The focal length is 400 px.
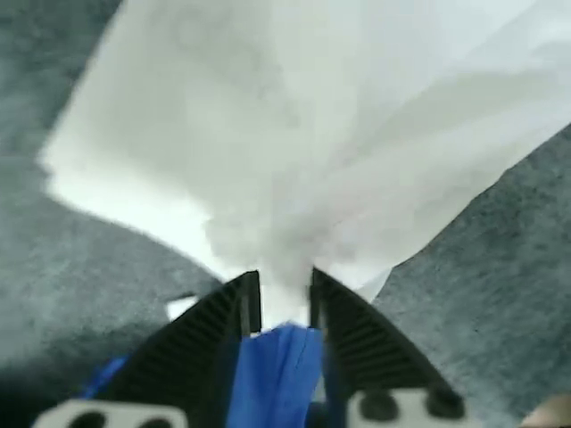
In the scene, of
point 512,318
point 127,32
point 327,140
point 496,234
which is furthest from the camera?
point 512,318

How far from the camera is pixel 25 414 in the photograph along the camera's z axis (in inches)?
7.90

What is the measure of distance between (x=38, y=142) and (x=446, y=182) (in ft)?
0.498

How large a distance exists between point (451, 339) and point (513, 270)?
0.146 ft

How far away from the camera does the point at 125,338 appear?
0.183m

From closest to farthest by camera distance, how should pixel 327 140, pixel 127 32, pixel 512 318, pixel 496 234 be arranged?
pixel 127 32 → pixel 327 140 → pixel 496 234 → pixel 512 318

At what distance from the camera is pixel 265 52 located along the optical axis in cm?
13.3

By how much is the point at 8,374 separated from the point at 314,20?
205 mm

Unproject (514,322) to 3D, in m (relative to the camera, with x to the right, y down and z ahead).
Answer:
(0.112, 0.052, 0.196)

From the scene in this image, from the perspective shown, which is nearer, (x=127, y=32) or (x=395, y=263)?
(x=127, y=32)

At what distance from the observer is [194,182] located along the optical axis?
5.99 inches

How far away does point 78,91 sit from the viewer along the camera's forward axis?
13.5 centimetres

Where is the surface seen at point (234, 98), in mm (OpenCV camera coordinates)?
(-17, -40, 139)

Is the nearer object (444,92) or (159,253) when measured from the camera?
(444,92)

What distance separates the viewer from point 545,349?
205 millimetres

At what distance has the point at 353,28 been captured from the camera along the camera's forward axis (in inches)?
5.18

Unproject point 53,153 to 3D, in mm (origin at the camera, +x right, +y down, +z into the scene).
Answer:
(-82, -22, 144)

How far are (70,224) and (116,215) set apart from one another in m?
0.018

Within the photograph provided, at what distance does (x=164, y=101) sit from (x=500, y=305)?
6.81 inches

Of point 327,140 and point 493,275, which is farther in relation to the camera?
point 493,275

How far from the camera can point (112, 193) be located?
0.152 meters

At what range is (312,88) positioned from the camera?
140mm

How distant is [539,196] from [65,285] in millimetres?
200
